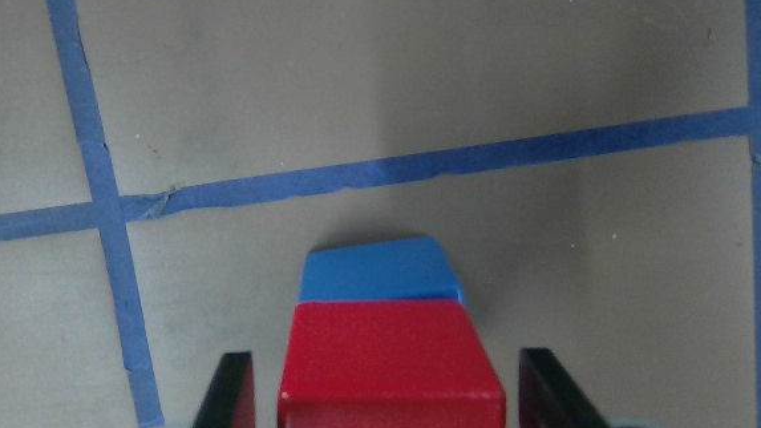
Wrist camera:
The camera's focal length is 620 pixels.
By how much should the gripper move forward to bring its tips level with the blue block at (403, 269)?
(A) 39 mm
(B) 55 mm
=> A
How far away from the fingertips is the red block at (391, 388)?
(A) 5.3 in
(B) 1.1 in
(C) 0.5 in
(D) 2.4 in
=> B
